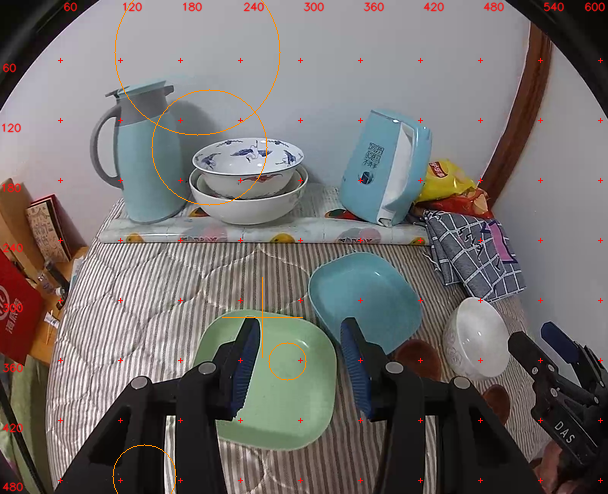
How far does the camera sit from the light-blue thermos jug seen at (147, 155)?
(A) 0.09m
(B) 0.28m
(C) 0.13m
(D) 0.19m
(B)
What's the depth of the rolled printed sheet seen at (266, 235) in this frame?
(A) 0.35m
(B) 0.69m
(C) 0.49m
(A)
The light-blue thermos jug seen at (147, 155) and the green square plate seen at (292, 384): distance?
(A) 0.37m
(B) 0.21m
(A)
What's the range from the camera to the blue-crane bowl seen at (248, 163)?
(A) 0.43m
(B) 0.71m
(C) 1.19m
(A)
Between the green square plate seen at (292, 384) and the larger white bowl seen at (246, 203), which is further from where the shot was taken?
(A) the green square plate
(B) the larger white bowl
(B)
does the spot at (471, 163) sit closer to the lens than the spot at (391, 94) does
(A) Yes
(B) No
(B)
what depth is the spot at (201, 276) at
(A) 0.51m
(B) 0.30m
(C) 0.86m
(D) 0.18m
(B)
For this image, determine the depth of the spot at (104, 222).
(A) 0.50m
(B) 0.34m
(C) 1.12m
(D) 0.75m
(B)
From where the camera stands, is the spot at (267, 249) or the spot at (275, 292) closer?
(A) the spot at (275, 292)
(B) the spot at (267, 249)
(A)
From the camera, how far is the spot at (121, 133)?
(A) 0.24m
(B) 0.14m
(A)
